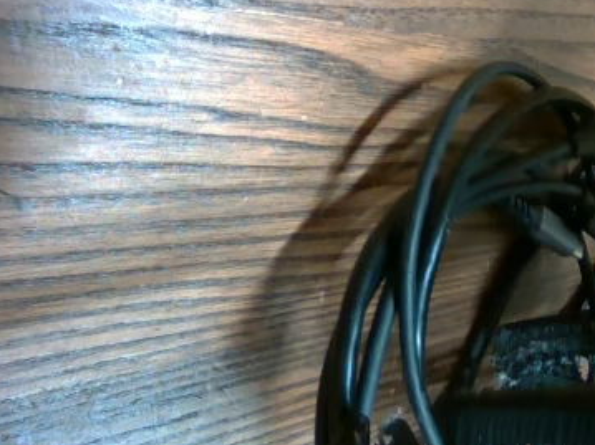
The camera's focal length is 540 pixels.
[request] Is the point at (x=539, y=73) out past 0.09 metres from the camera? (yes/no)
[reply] Yes
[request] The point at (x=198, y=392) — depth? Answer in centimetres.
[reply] Roughly 12.4 centimetres from the viewpoint.
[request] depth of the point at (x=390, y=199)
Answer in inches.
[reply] That's 5.4 inches.
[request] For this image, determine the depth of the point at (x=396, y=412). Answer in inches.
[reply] I'd say 6.1 inches.
